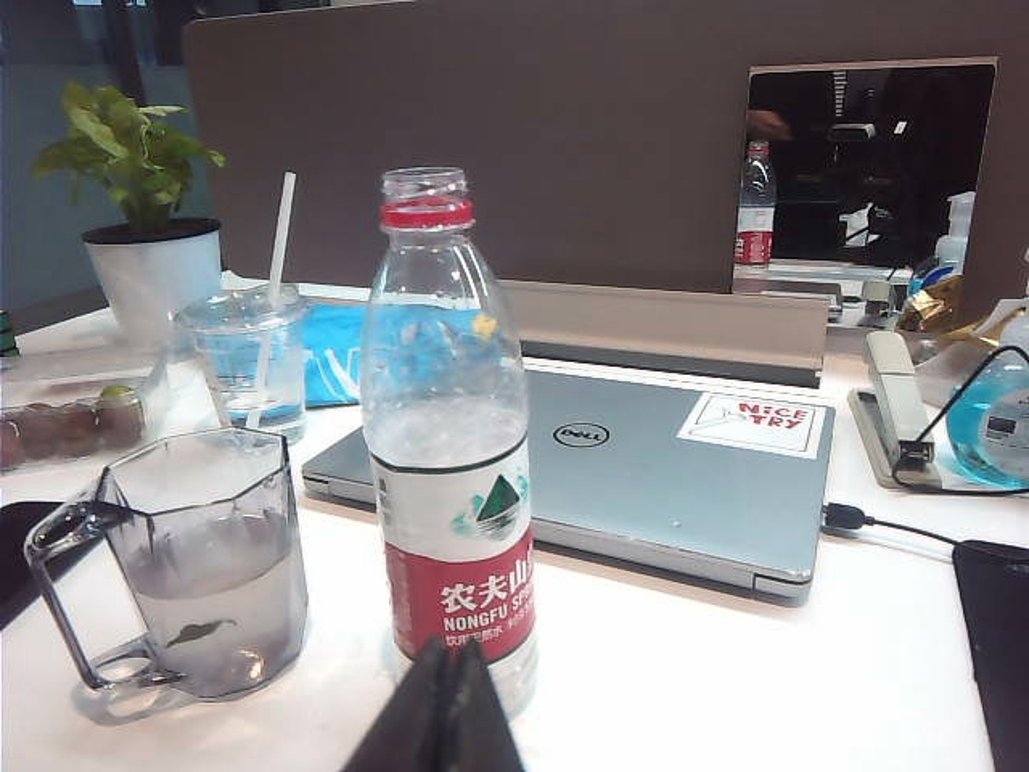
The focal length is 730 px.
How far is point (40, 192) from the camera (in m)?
2.609
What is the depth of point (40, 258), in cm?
262.1
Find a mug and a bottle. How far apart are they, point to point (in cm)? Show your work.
Mug: at (195, 513), depth ≈ 28.7 cm
Bottle: at (444, 398), depth ≈ 25.1 cm
Offset across the image ≈ 11.1 cm
Depth offset = 28.7 - 25.1 = 3.6 cm
Total distance = √(offset across the image² + depth offset²) = √(11.1² + 3.6²) = 11.7 cm
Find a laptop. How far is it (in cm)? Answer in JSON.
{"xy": [695, 483], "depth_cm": 44.6}
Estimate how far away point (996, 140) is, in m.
0.616
